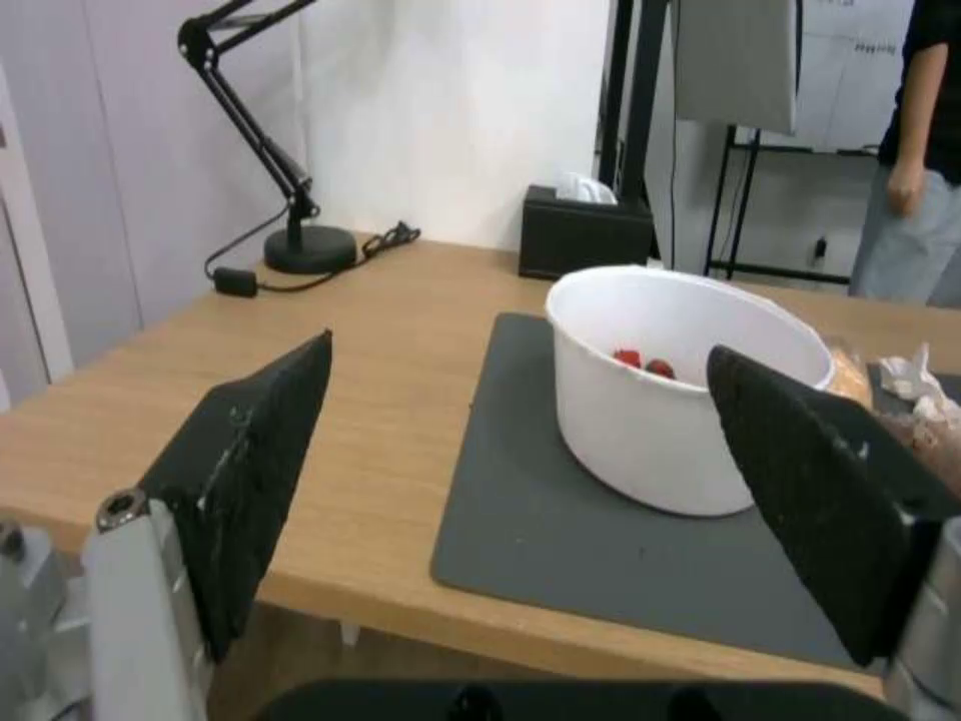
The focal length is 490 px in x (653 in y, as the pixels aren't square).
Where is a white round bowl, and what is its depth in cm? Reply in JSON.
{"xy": [642, 429], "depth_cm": 36.3}
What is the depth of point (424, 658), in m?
1.197
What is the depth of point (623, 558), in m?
0.355
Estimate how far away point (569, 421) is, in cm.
42.7
